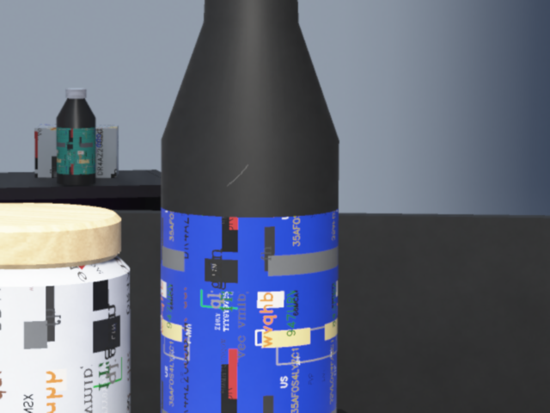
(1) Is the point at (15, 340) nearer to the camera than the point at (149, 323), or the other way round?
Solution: The point at (15, 340).
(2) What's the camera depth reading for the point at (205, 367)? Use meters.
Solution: Approximately 0.628 metres.
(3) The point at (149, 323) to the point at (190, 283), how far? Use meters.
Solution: Approximately 1.148 metres.
